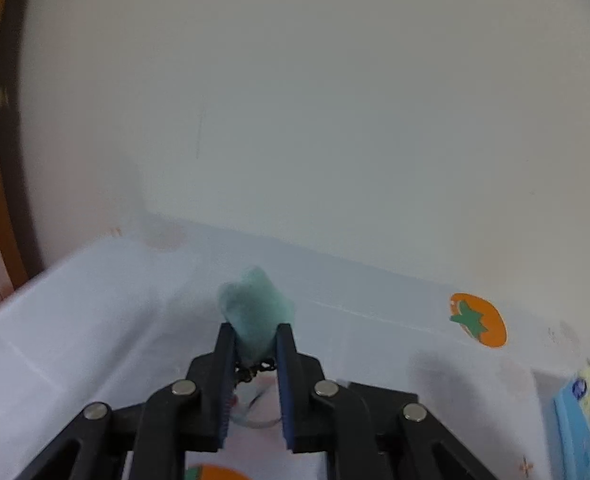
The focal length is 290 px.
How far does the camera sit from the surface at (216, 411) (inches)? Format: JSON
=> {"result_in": 2.6}
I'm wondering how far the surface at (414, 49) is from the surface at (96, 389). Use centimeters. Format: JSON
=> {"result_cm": 39.7}
